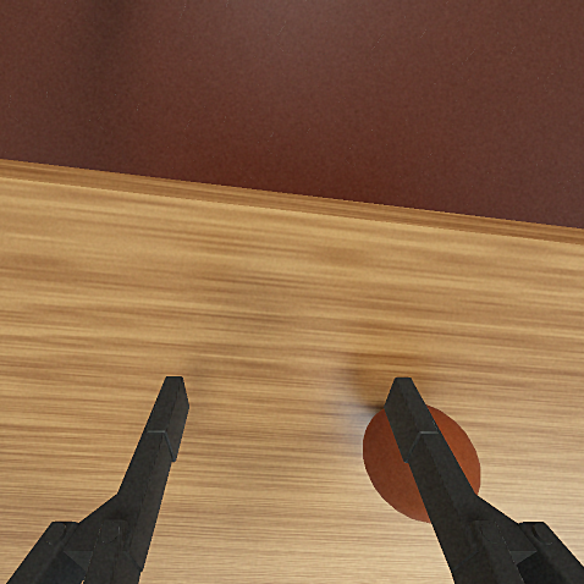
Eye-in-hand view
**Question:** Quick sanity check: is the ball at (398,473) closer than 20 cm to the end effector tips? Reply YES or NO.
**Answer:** YES

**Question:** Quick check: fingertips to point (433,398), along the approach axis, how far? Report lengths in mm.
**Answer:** 50

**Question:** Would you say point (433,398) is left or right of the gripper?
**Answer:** right

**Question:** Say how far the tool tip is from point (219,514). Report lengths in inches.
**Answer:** 12.6

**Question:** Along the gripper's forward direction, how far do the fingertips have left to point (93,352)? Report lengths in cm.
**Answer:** 4.8

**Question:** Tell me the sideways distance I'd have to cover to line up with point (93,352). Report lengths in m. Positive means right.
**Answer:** -0.120

